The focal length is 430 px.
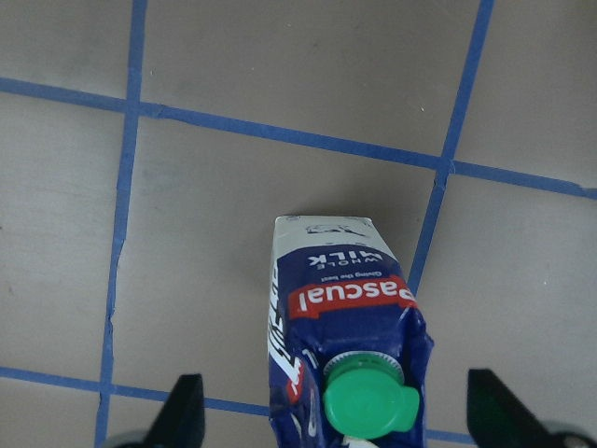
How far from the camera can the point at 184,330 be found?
362 mm

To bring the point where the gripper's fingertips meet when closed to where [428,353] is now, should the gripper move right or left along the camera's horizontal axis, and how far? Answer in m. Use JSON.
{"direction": "right", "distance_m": 0.037}

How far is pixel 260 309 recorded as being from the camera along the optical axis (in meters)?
0.36

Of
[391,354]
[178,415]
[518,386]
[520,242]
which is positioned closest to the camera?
[178,415]

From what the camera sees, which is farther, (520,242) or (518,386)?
(518,386)

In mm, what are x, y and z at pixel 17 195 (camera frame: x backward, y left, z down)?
(-330, 216, -22)

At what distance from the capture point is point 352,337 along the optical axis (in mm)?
166

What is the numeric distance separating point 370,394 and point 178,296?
232 millimetres

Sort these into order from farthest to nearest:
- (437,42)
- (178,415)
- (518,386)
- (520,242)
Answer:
1. (518,386)
2. (520,242)
3. (437,42)
4. (178,415)

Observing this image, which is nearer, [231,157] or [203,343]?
[231,157]

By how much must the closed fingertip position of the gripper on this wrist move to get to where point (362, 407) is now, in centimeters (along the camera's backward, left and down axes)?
(0.0, -1.1, 1.0)

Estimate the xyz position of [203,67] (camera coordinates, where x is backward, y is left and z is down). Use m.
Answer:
(-0.309, 0.069, -0.112)

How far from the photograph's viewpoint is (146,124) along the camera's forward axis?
0.32 m

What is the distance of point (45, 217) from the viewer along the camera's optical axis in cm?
33.5

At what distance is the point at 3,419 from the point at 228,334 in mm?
219

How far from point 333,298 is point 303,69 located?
7.66 inches

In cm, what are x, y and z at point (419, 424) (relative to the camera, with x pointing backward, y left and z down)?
(-16.2, -4.4, 7.5)

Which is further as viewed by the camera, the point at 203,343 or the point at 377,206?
the point at 203,343

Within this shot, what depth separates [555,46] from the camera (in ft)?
1.02

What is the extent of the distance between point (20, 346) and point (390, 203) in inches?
12.93

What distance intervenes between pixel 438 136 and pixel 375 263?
16.4 cm

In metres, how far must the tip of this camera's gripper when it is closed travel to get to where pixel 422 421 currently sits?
0.04

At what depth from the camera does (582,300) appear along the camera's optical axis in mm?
361

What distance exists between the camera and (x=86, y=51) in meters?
0.30

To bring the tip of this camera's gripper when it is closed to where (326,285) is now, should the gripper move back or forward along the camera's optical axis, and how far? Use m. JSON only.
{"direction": "forward", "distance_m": 0.025}

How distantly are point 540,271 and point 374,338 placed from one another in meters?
0.25

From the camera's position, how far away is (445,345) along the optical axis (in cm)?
37.0
